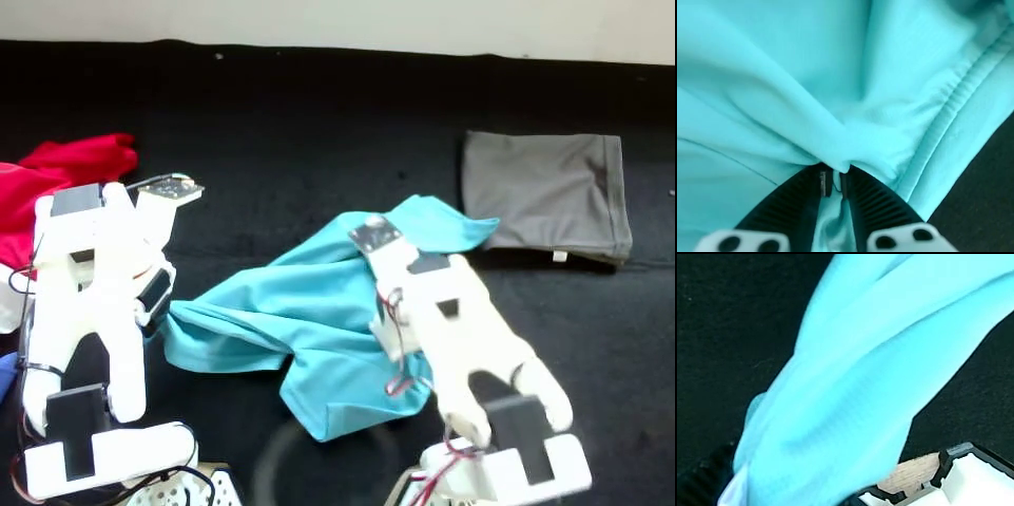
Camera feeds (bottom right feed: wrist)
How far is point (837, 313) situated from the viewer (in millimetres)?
106

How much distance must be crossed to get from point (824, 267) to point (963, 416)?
0.097 meters

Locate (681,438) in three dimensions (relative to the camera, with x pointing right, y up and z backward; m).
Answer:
(-0.066, -0.024, -0.182)

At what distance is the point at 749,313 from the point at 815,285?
2.4 cm

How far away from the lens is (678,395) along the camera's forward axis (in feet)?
0.559

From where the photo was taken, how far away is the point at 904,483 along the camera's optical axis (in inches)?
9.17

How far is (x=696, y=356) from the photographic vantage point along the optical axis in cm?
16.3

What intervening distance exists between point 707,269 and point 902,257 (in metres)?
0.069

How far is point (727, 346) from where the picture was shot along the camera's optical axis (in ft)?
0.536

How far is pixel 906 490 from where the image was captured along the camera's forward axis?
23.6 centimetres

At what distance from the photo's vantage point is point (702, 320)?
156 millimetres

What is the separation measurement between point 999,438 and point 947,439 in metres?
0.024

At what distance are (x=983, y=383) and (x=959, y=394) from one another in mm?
11

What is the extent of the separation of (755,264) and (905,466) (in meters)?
0.124

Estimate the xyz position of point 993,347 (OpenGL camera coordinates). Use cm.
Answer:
(5.8, 1.3, -19.1)

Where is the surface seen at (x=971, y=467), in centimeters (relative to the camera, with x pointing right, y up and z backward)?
(5.8, -4.0, -22.2)

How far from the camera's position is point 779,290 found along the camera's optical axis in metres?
0.155

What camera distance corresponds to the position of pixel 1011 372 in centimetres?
20.1
